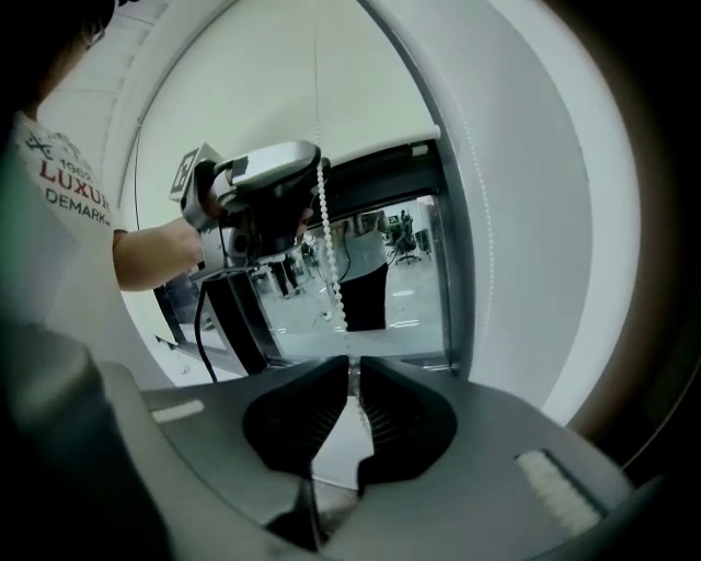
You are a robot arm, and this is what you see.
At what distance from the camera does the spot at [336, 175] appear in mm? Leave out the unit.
340

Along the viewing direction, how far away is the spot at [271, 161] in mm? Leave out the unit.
114

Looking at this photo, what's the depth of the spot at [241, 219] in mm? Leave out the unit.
159

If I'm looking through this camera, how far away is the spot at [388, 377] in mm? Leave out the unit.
73

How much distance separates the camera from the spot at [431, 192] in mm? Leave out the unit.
320

